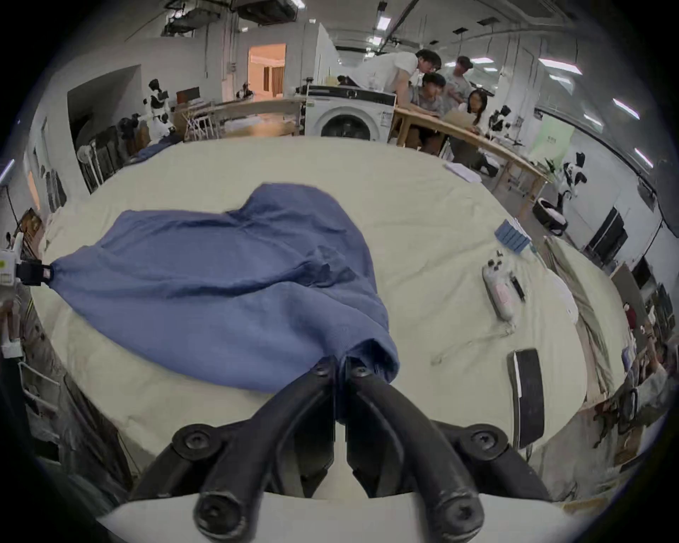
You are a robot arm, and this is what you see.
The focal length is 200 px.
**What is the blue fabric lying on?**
It is lying on a surface covered with a pale cream cloth.

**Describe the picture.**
A black gripper holds the edge of a blue piece of fabric spread on a cream-covered surface, with a second gripper at the left and people gathered at a table near a washing machine in the background.

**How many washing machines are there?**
There is one washing machine.

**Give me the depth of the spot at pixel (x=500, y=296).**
around 270 millimetres

